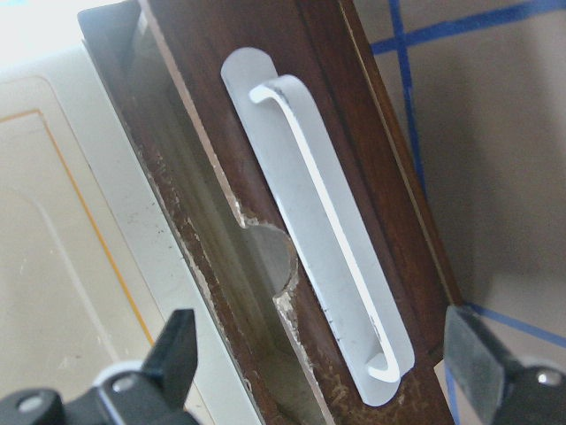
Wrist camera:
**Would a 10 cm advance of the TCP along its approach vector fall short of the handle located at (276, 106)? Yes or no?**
no

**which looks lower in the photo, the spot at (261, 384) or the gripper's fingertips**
the spot at (261, 384)

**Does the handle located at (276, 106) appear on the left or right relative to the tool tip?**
left

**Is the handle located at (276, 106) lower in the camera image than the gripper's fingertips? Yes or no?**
no

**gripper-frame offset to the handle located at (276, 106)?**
left by 2.0 cm, up by 7.9 cm, forward by 5.7 cm

